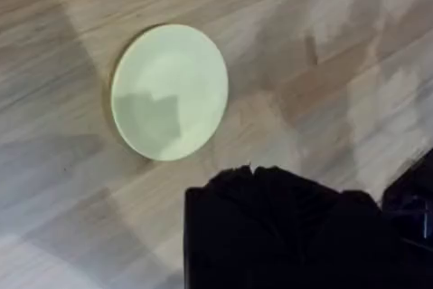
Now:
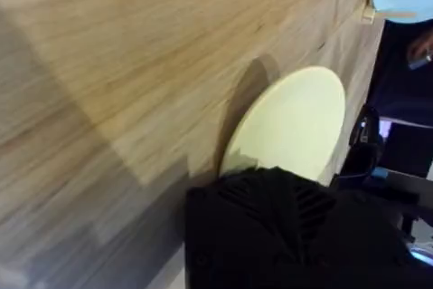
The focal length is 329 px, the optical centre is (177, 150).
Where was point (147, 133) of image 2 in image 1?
[46, 26]
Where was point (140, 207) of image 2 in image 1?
[50, 72]
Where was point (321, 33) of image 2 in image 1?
out of view
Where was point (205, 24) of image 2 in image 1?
out of view
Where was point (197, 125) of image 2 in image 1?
[101, 29]
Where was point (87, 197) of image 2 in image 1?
[3, 53]
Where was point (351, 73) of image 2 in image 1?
out of view
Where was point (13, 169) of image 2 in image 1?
out of view
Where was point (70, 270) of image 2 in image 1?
out of view
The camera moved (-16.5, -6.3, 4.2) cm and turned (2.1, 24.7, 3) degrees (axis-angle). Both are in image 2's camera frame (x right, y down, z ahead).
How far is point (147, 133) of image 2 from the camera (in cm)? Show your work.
Match in image 1: (46, 26)
Lens distortion: small
Without the rotation = (46, 26) rotated by (-2.1, -24.7, -3) degrees = (-174, 13)
Shift in x = -174 - 147 = -321 px
Pixels from centre = -174 - 177 = -351 px
Depth = (focal length * move right - pixels from centre * move ahead) / shift = (329 * (-16.5) - (-351) * 4.2) / (-321) = (-5428.5 - (-1474.2)) / (-321) = -3954.3 / (-321) = 12.3 cm
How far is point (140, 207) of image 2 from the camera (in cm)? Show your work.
Match in image 1: (50, 72)
Lens distortion: small
Without the rotation = (50, 72) rotated by (-2.1, -24.7, -3) degrees = (-165, 74)
Shift in x = -165 - 140 = -305 px
Pixels from centre = -165 - 177 = -342 px
Depth = (focal length * move right - pixels from centre * move ahead) / shift = (329 * (-16.5) - (-342) * 4.2) / (-305) = (-5428.5 - (-1436.4)) / (-305) = -3992.1 / (-305) = 13.1 cm
